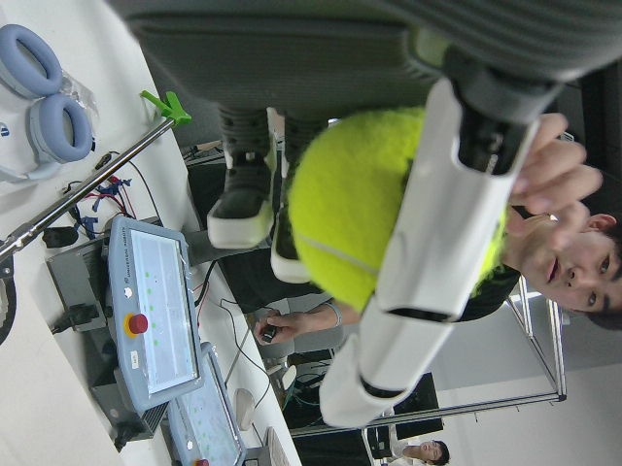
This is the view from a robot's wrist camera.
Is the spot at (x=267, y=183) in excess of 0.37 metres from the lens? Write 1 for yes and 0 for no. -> 0
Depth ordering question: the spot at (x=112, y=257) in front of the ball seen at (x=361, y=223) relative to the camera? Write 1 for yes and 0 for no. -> 0
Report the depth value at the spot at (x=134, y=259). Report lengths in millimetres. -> Approx. 718 millimetres
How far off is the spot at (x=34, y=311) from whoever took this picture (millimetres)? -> Approx. 527 millimetres
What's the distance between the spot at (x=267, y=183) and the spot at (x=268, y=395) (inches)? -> Approx. 52.4 inches
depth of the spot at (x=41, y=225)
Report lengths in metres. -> Approx. 0.555 metres
